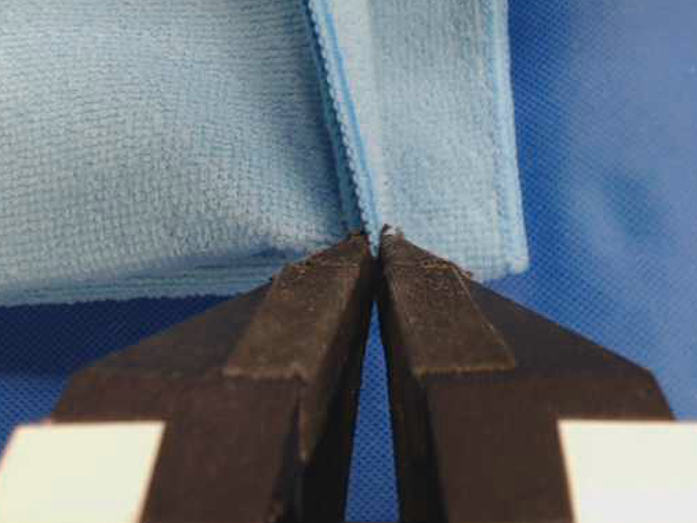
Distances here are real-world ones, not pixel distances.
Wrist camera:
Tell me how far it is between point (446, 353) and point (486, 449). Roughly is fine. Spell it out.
Two centimetres

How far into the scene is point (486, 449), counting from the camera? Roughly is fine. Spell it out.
Eight centimetres

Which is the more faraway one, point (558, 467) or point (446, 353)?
Point (446, 353)

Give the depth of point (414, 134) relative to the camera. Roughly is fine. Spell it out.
Sixteen centimetres

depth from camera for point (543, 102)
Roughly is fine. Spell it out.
Eighteen centimetres

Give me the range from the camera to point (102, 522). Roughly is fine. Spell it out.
Seven centimetres

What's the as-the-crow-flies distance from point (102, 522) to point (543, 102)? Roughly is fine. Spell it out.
Thirteen centimetres

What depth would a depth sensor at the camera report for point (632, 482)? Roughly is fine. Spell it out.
Seven centimetres

